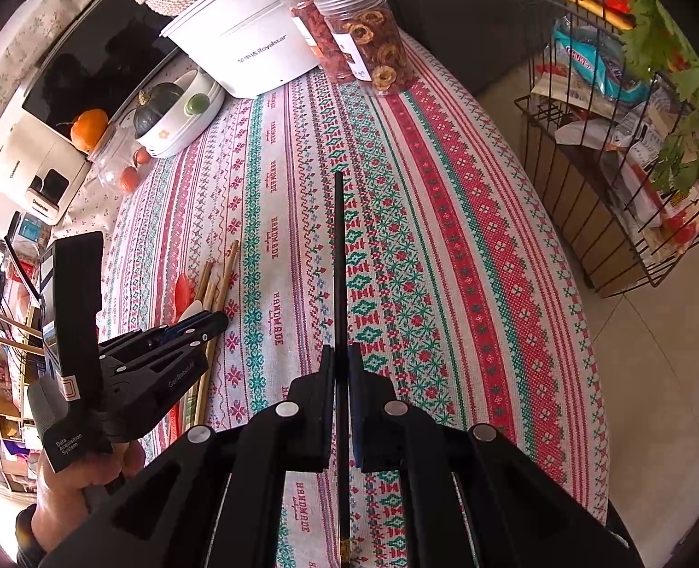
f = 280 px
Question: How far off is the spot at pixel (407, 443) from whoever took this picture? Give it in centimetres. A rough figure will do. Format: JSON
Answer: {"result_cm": 6}

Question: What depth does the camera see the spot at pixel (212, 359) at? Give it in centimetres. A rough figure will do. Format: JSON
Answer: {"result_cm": 22}

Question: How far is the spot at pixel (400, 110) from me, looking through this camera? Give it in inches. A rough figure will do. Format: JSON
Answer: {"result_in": 9}

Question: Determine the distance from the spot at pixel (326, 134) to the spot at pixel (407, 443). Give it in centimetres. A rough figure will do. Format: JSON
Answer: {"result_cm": 26}

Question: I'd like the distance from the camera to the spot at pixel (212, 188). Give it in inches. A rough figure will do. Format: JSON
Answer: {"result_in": 11}

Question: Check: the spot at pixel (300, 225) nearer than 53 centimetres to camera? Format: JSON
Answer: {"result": true}

